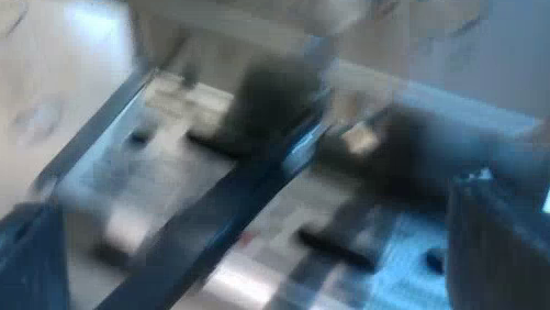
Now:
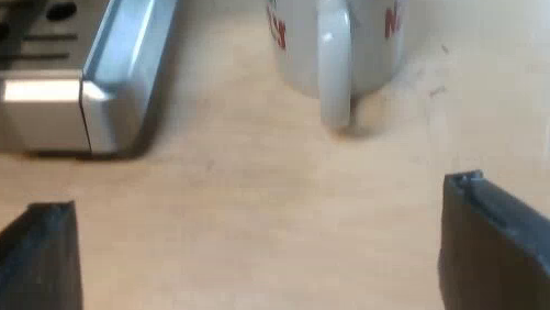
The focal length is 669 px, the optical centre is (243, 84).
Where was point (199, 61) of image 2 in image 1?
out of view
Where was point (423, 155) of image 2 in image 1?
out of view
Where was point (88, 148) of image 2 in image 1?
out of view
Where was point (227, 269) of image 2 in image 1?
out of view
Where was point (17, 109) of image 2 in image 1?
out of view
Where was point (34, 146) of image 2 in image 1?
out of view
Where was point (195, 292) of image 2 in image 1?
out of view
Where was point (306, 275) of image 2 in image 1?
out of view
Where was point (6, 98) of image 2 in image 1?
out of view
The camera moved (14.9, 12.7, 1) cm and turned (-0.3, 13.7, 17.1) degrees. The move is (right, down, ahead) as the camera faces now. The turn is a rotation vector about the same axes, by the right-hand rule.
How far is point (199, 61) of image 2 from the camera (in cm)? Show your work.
Same point in image 1: out of view, so can't triangulate
Estimated depth ≈ 44.1 cm
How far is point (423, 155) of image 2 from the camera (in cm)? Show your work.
Same point in image 1: out of view, so can't triangulate
Estimated depth ≈ 36.6 cm
